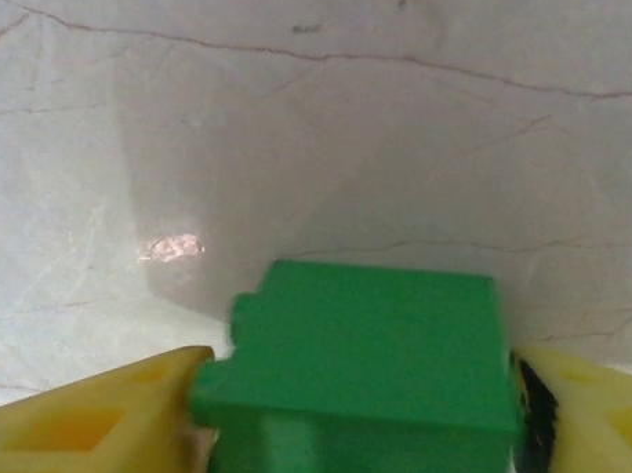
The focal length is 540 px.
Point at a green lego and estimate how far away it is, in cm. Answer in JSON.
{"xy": [364, 384], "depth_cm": 7.0}
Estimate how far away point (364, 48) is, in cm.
7.8
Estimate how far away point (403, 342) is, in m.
0.076
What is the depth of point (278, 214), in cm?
9.1
